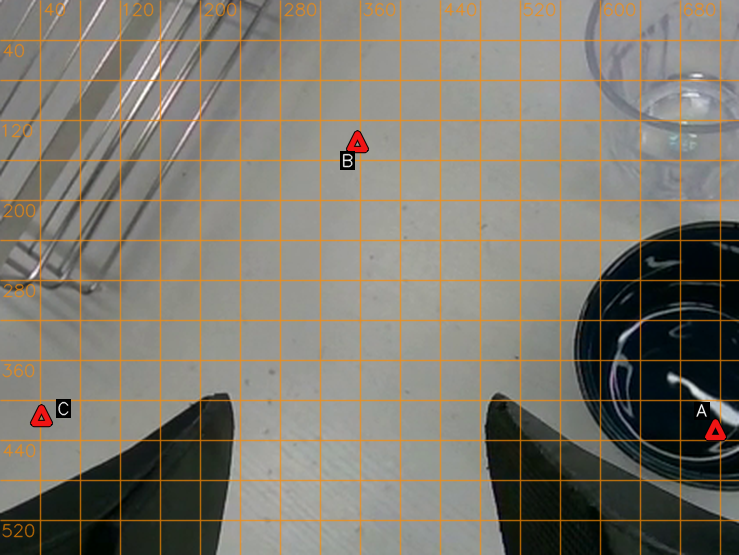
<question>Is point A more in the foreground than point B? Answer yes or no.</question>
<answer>Yes</answer>
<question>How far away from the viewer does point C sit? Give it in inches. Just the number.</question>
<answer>16.0</answer>
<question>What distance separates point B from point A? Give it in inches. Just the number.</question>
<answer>9.0</answer>
